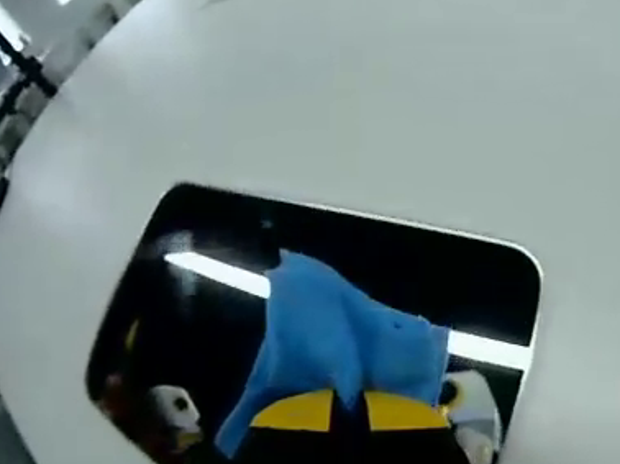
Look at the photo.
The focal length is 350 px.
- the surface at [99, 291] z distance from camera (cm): 21.5
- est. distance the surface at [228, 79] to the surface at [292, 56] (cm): 6.0
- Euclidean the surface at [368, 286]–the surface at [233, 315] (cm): 6.6
